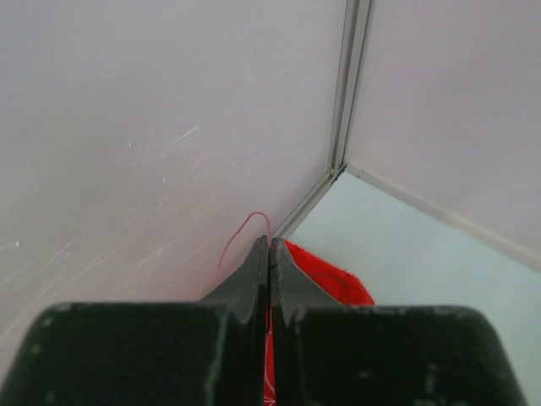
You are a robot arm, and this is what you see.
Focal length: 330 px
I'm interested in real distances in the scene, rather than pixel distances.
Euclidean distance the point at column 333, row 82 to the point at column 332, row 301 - 546 mm
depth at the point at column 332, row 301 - 77 mm
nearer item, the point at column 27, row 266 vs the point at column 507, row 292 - the point at column 27, row 266
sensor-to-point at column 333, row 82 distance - 563 mm
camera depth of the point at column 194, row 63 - 306 mm
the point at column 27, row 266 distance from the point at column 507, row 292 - 678 mm
